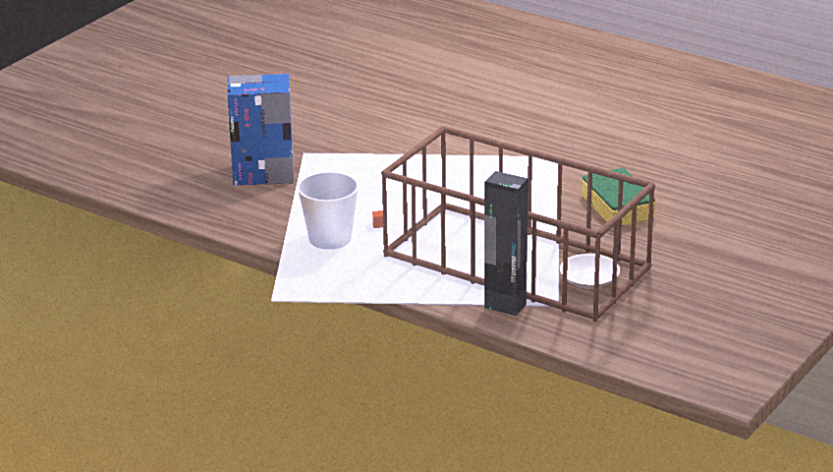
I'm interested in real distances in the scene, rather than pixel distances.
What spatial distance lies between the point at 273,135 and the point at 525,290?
53.1cm

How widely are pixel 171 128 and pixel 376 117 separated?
13.28 inches

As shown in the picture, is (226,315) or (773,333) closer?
(773,333)

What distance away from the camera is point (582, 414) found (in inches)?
158.92

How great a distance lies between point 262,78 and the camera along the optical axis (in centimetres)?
332.2

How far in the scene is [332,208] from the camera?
3.13 m

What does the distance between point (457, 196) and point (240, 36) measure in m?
0.94

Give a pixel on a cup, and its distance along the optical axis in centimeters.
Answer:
[328,207], 312.4 centimeters

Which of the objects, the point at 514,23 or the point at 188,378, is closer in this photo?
the point at 514,23

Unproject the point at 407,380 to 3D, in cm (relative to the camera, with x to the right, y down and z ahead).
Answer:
(-1.8, 27.7, 414.5)

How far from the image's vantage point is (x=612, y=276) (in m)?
3.01

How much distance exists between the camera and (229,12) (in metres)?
3.93

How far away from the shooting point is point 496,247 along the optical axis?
9.727ft

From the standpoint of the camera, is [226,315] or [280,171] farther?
[226,315]

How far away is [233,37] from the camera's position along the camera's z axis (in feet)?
12.57

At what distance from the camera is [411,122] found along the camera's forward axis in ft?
11.59

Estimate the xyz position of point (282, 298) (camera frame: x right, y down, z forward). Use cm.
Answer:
(-19.0, 8.9, 305.4)

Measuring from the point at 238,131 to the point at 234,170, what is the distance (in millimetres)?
69
